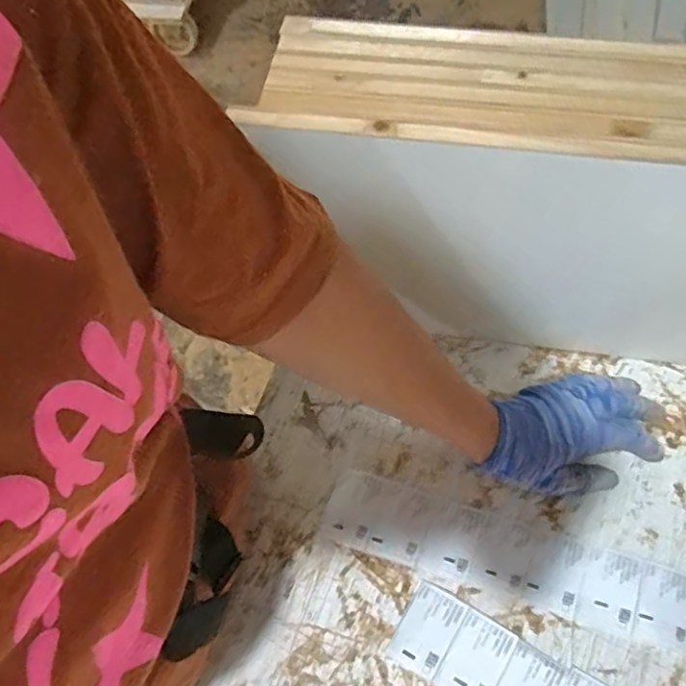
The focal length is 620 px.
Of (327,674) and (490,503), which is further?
(490,503)

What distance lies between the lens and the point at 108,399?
0.701ft

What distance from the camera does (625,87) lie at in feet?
1.279

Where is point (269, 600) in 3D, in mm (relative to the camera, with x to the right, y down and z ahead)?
(-55, 197, 462)

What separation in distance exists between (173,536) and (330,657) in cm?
18.6

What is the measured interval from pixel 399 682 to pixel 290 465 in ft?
0.622

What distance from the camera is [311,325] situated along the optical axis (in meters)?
0.368

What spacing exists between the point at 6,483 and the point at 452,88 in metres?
0.339

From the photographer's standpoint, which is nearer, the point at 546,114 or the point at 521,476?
the point at 546,114

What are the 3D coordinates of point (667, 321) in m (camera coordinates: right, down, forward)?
(0.263, -0.017, 0.491)

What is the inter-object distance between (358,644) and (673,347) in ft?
1.157

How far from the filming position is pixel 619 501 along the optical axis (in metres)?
0.470

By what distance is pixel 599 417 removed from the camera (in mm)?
471

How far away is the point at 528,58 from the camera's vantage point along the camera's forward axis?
0.407 metres

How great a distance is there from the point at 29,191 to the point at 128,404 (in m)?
0.072

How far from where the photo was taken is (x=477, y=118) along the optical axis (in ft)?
1.286

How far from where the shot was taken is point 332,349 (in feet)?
1.261

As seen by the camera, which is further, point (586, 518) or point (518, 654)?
point (586, 518)

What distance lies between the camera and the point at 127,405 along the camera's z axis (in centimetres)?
22.3

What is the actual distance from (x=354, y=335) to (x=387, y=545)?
0.187 m

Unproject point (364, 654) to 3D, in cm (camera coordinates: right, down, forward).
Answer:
(1.6, 23.0, 43.5)
